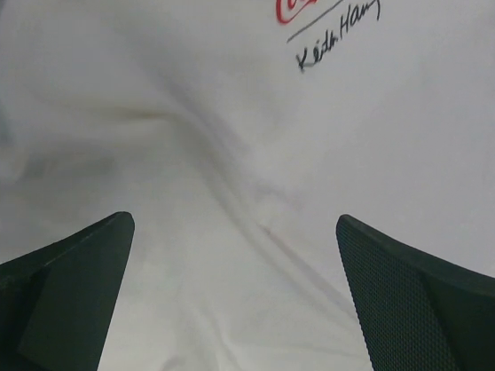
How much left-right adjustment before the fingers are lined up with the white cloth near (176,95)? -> left: 2.7 cm
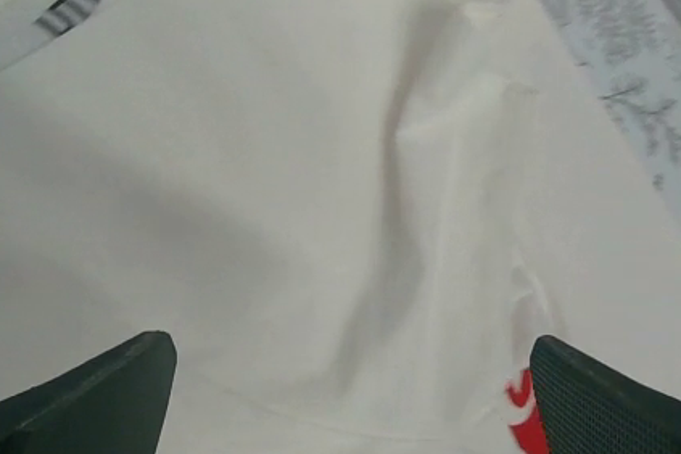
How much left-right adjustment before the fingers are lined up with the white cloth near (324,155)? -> left: 1.0 cm
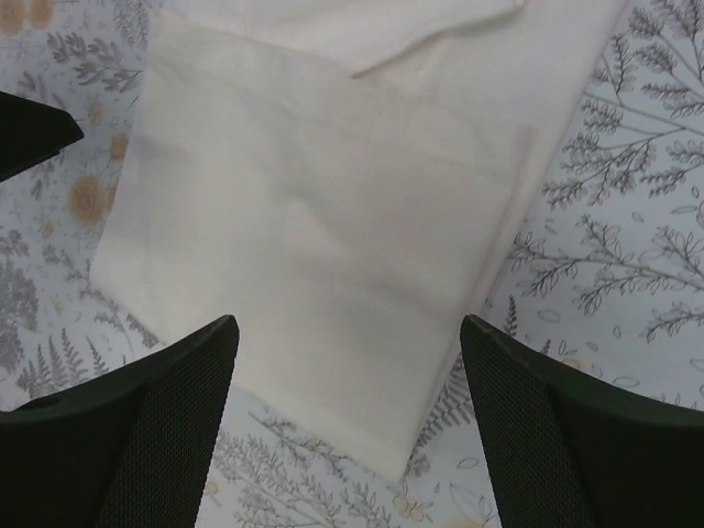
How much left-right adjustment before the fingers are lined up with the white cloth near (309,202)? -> left: 2.5 cm
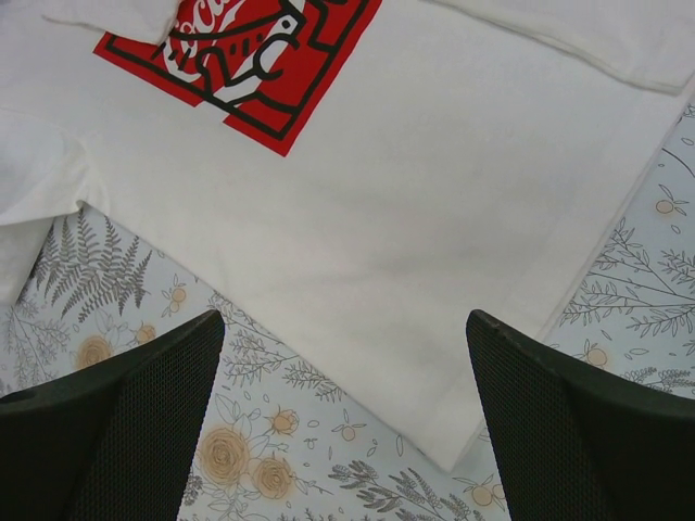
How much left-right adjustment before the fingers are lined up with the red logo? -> left: 7.4 cm
